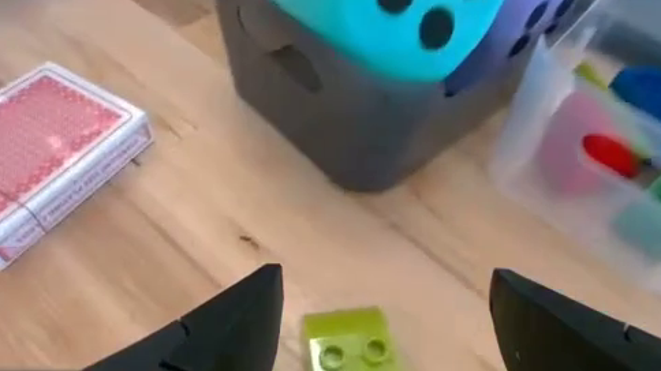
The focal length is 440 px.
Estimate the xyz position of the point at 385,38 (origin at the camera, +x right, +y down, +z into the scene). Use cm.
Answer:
(2.2, -5.7, 17.4)

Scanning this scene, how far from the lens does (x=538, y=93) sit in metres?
0.193

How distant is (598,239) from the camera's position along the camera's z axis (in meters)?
0.222

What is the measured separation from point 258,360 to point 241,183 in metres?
0.150

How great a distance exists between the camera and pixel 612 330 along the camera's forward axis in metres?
0.069

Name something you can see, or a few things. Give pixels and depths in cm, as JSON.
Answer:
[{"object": "lime-green brick", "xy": [351, 370], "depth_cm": 15.6}]

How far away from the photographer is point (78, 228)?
0.201m

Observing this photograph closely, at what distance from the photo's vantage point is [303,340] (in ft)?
0.574

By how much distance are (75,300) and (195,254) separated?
0.050 metres

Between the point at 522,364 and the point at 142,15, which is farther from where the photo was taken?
the point at 142,15

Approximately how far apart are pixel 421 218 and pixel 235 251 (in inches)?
3.68

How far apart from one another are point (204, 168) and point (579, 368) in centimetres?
19.6

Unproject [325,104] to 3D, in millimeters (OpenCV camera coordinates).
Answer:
(-2, -35, 193)

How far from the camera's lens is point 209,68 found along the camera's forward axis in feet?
0.907

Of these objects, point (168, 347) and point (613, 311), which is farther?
point (613, 311)

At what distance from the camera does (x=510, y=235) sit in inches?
8.90

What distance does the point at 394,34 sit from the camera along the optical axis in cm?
17.5
